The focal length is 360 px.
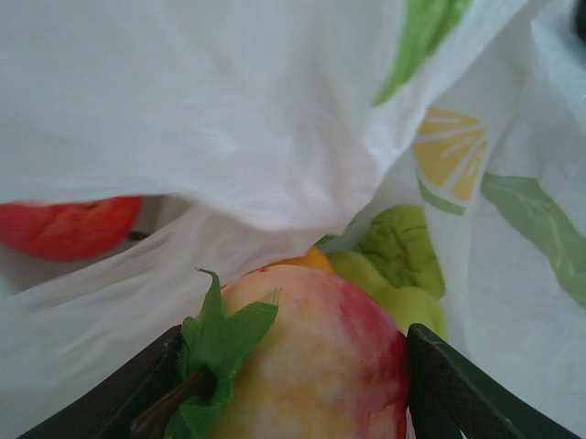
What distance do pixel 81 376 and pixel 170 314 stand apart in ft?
0.144

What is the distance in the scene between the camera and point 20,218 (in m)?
0.124

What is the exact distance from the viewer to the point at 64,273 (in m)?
0.159

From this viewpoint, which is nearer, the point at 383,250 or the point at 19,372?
the point at 19,372

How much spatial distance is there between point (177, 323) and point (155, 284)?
0.022m

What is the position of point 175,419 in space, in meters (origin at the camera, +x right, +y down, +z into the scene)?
(-0.023, 0.038, 0.069)

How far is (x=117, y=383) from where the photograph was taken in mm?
64

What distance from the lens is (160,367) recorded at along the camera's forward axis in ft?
0.242

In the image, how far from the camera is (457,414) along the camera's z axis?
0.065m

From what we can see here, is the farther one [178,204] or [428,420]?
[178,204]

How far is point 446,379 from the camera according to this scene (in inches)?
2.71

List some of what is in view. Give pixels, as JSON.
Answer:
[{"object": "yellow-red fruit", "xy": [320, 337]}, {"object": "plastic bag", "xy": [229, 109]}]

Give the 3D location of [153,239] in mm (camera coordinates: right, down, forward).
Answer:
(-69, 9, 177)

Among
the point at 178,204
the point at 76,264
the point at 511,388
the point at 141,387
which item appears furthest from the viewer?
the point at 511,388

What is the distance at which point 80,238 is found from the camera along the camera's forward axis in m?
0.134

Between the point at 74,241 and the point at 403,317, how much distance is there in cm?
15.2

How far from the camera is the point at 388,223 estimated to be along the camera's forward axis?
0.233 meters
